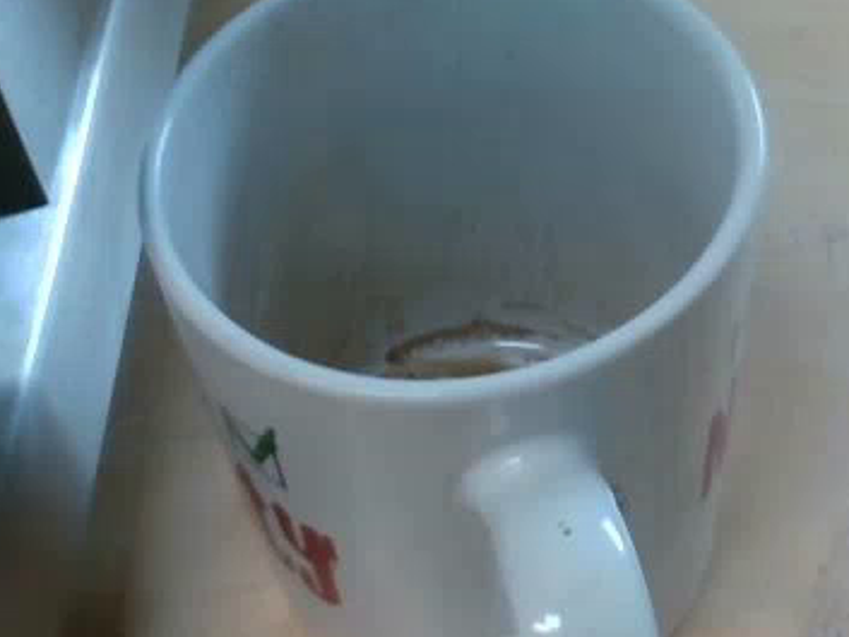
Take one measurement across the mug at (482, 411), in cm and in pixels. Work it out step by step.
Actual size ≈ 7.9 cm
Endpoints: (198, 373), (725, 444)
Size in the image = √((725 − 198)² + (444 − 373)²) = 532 px
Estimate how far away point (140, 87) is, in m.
0.285
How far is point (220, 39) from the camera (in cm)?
21.1
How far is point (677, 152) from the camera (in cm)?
21.5
